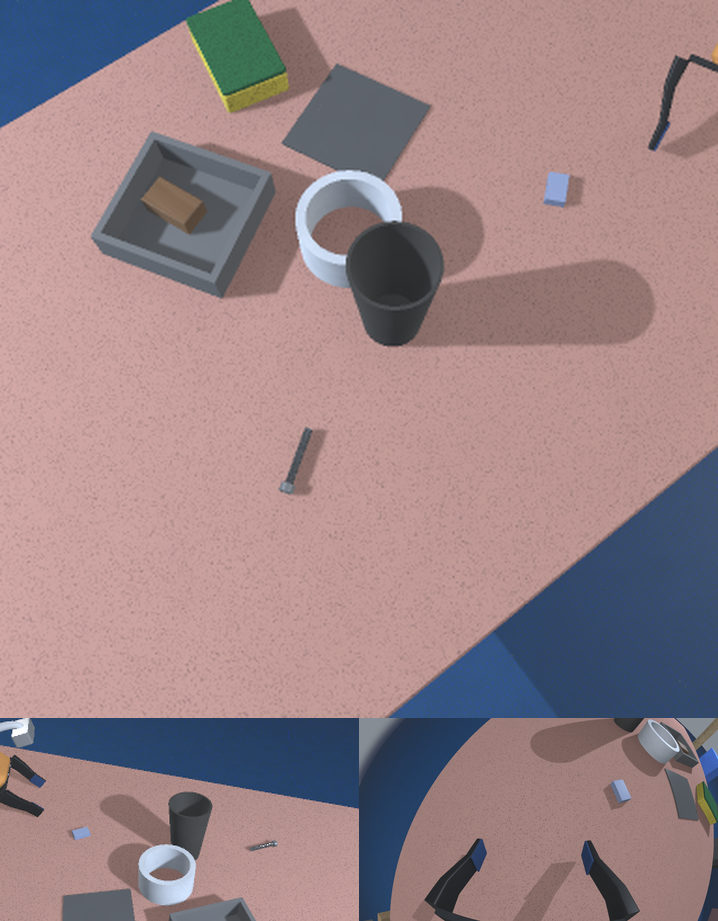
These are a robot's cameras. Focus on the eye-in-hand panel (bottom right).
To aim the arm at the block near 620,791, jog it 114 mm to the right and 47 mm up.
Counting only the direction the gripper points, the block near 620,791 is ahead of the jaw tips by 56 mm.
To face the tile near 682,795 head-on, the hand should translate 309 mm to the right and 51 mm up.
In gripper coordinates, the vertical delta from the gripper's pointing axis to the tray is 137 mm up.
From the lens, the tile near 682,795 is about 167 mm away.
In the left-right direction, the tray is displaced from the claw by 356 mm to the right.
